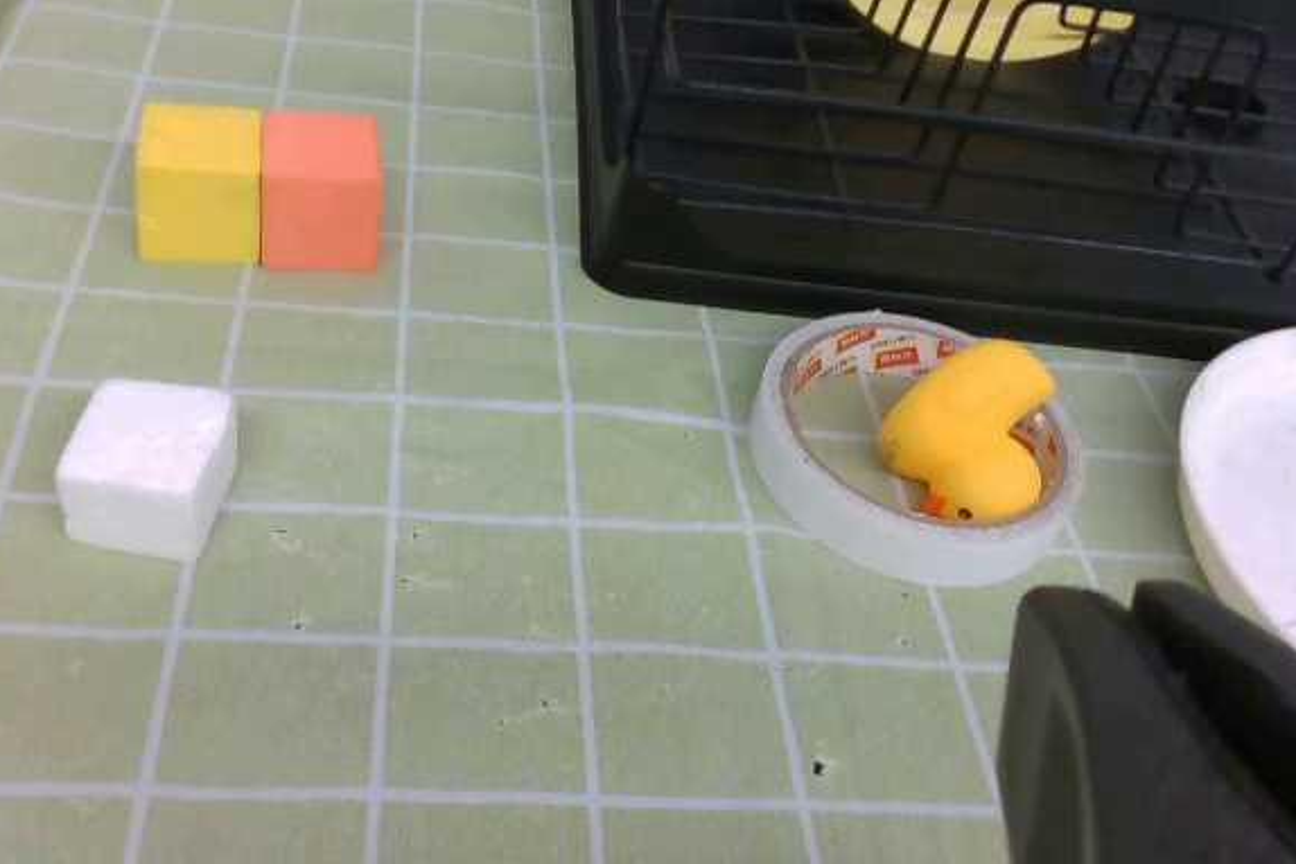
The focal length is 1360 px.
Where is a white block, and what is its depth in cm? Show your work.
Position in the image: (145, 470)
Endpoints: (131, 552), (159, 385)
Size in pixels = sqrt((159 - 131)**2 + (552 - 385)**2) = 169 px
Physical size ~ 4.3 cm
Distance = focal length * physical size / size in pixels = 1360 * 4.3 / 169 = 34.6 cm
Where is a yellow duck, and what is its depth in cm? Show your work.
Position in the image: (947, 441)
Endpoints: (951, 517), (978, 343)
Size in pixels = sqrt((978 - 951)**2 + (517 - 343)**2) = 176 px
Physical size ~ 5.1 cm
Distance = focal length * physical size / size in pixels = 1360 * 5.1 / 176 = 39.4 cm
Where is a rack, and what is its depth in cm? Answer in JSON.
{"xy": [782, 159], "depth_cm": 49.6}
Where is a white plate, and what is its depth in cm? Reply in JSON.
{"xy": [1249, 418], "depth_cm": 44.9}
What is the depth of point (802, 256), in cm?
45.6
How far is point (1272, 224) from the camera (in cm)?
51.5
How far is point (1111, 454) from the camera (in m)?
0.43
